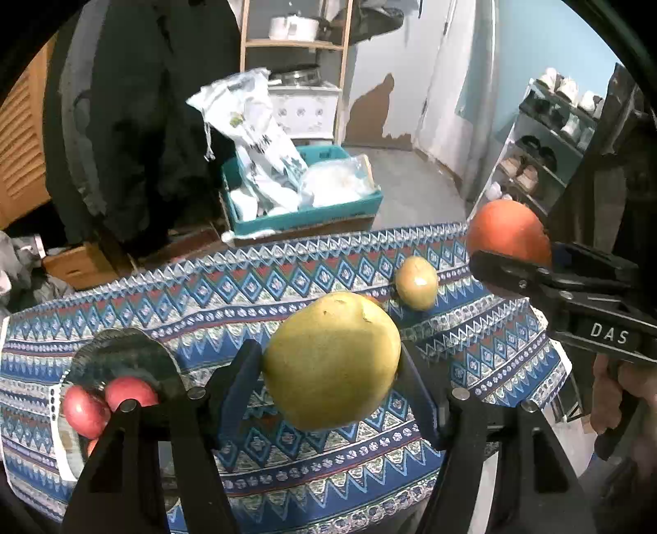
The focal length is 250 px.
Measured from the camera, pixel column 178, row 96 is thirty-five centimetres away.
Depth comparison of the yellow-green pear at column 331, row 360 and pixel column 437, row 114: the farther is pixel column 437, row 114.
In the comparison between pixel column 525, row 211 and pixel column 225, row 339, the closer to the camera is pixel column 525, row 211.
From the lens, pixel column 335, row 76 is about sixty-four centimetres away.
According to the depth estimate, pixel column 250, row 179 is fifty-one centimetres from the camera.
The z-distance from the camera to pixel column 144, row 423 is six centimetres.
